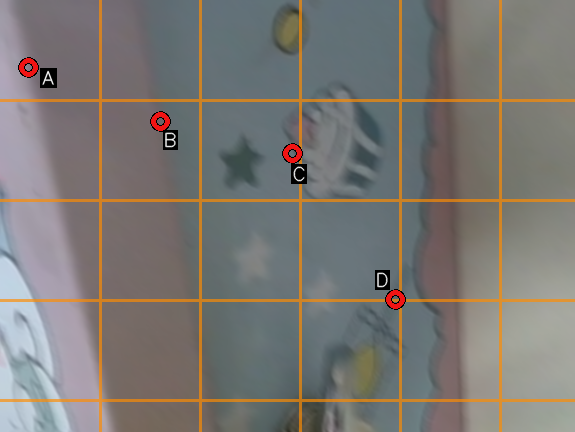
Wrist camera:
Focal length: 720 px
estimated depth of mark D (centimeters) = 12
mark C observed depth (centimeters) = 10
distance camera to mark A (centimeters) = 8
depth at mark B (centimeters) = 9
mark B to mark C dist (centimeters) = 2
